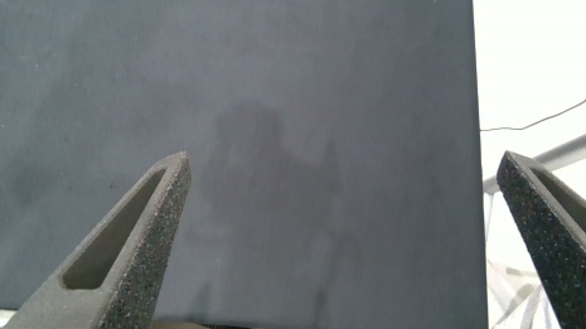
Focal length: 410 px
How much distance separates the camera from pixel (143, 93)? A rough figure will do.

It's roughly 39 centimeters from the lens.

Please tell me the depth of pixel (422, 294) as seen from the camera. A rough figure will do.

Estimated at 39 centimeters.

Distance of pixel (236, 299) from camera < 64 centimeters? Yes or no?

Yes

